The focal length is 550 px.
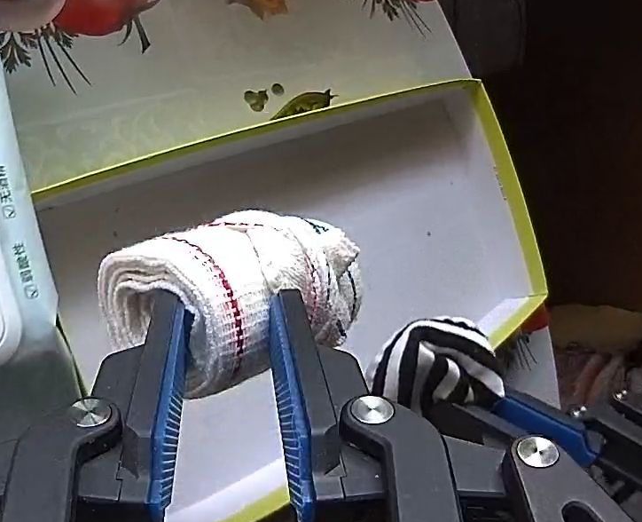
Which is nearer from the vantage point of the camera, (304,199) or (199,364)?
(199,364)

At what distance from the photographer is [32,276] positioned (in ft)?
0.476

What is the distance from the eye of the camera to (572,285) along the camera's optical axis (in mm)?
1080

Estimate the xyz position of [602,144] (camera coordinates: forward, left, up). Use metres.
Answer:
(0.931, -0.548, 0.195)

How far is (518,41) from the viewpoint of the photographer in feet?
2.467

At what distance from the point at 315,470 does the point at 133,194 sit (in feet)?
0.587

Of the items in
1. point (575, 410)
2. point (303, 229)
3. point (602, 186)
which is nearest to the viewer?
point (303, 229)

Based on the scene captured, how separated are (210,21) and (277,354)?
0.690 feet

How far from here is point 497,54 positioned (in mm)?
732

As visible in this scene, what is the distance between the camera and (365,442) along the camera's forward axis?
8.1 cm

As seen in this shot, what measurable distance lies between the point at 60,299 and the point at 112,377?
0.129 metres

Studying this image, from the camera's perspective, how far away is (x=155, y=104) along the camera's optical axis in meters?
0.237

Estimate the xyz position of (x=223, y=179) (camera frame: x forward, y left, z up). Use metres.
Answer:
(0.251, 0.046, 0.038)

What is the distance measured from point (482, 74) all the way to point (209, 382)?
0.732 metres

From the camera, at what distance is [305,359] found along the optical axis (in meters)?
0.100

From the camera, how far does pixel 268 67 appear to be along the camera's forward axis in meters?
0.277

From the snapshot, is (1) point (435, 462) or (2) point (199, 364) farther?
(2) point (199, 364)

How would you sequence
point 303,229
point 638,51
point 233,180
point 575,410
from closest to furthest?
point 303,229 < point 575,410 < point 233,180 < point 638,51

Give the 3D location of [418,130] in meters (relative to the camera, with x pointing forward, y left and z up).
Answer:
(0.335, -0.063, 0.080)

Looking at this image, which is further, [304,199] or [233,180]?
[304,199]

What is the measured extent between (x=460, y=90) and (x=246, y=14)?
0.151 metres

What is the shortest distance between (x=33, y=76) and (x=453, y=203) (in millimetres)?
258

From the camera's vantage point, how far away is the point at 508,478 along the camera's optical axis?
0.246ft
